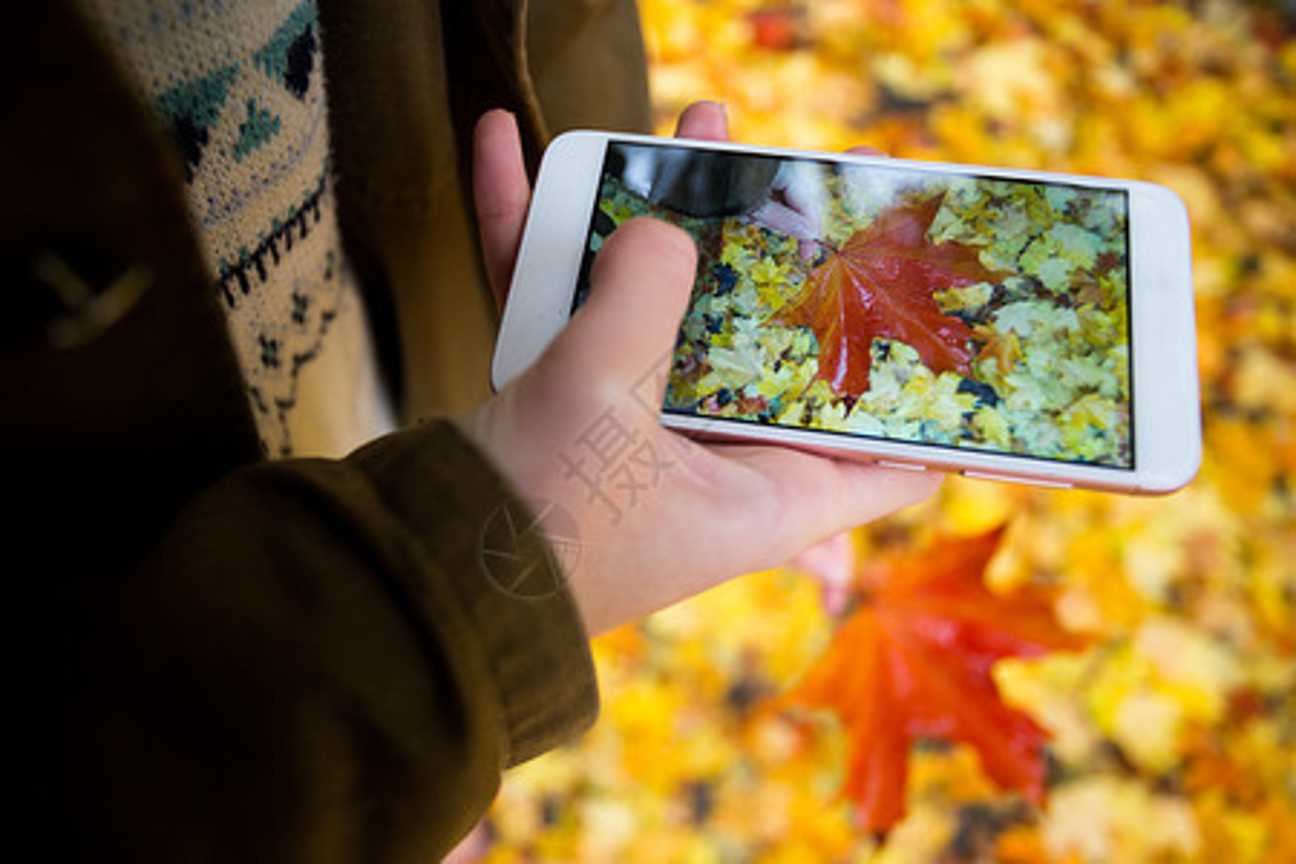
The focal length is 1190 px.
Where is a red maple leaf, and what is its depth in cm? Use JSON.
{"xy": [931, 672], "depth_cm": 36.4}
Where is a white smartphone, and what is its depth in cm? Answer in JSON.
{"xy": [897, 306], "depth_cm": 27.3}
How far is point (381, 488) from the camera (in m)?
0.186
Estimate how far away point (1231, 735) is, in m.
0.410
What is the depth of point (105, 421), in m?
0.173
